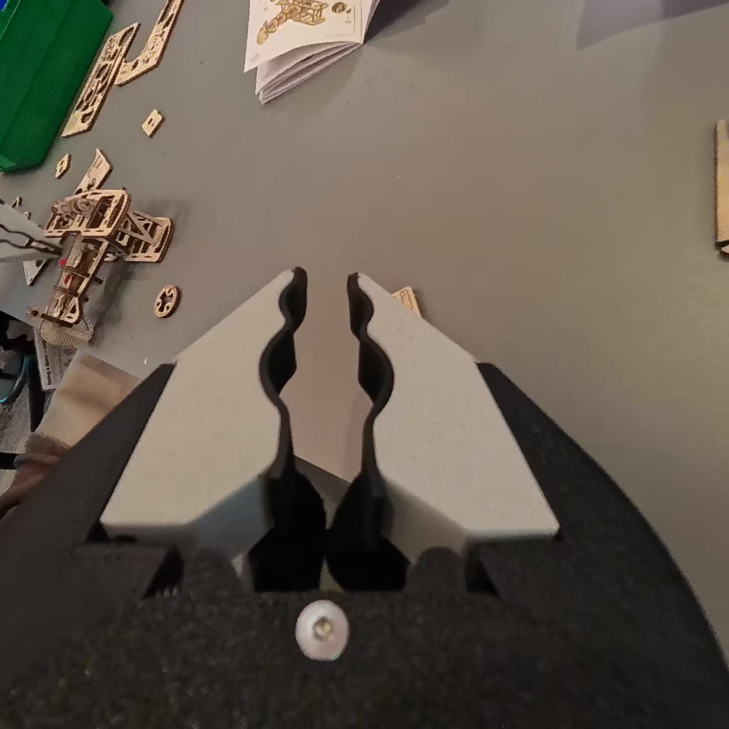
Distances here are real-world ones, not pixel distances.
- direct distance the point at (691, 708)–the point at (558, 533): 2.0 cm
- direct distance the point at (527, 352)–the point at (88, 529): 15.7 cm
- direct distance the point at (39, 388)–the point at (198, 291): 161.1 cm
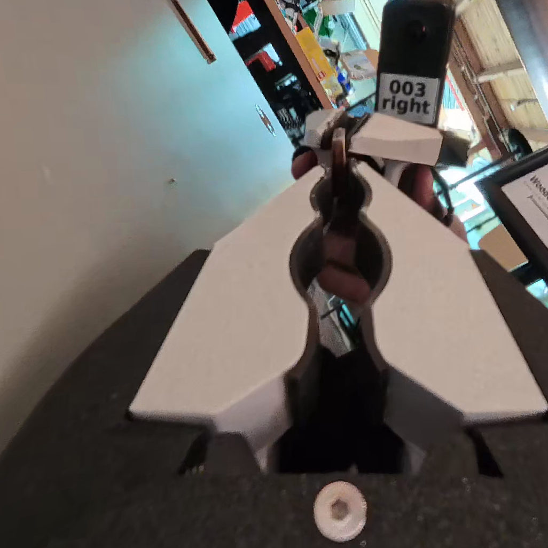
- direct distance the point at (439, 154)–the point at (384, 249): 11.7 cm
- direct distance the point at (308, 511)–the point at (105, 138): 12.8 cm
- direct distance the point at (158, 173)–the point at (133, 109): 2.9 cm
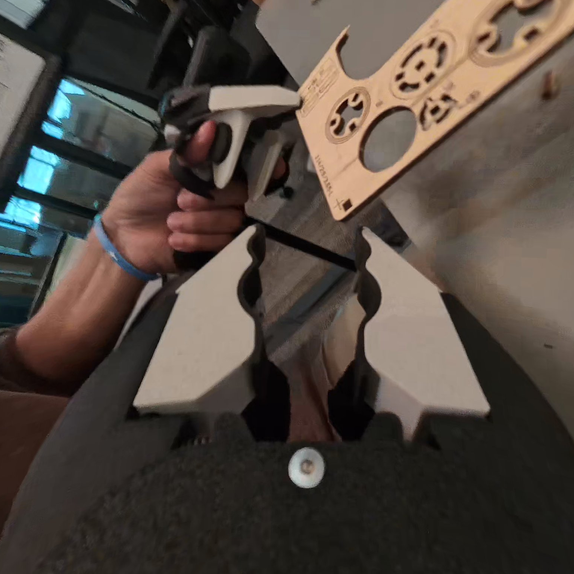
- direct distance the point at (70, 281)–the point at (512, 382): 31.2 cm
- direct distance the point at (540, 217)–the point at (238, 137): 16.2 cm
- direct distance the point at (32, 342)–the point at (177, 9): 82.5 cm
